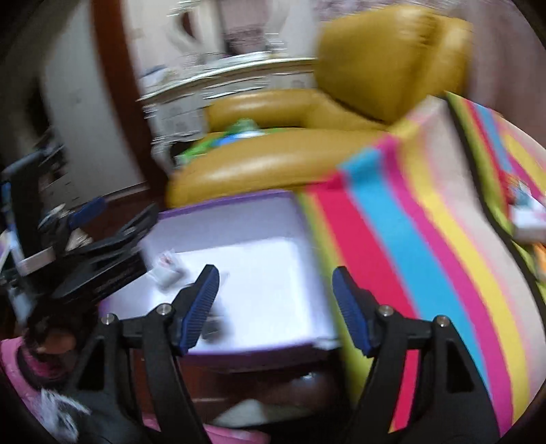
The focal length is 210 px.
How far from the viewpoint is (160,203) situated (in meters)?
1.47

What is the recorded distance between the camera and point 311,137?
15.15 inches

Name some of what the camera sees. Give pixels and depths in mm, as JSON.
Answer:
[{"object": "striped cloth", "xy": [409, 239], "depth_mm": 235}]

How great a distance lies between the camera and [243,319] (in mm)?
192

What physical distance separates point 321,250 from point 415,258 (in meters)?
0.12

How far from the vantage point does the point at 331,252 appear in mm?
244

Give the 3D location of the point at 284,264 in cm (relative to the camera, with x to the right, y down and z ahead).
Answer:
(1.1, 5.9, 23.7)

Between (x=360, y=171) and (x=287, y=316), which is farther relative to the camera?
(x=360, y=171)

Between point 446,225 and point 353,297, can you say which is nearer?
point 353,297

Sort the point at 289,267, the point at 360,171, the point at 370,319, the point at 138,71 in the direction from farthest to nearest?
the point at 138,71 → the point at 360,171 → the point at 289,267 → the point at 370,319

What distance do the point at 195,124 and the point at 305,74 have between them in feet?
2.37

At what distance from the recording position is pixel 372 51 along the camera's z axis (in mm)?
386

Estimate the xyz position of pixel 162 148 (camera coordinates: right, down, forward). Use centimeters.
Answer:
(-73.6, -41.9, 117.4)

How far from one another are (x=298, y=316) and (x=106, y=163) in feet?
6.69

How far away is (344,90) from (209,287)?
2.387 feet

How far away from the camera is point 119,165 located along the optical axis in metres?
1.43

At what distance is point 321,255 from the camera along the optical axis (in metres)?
0.24

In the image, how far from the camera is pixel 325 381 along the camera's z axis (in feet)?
1.73
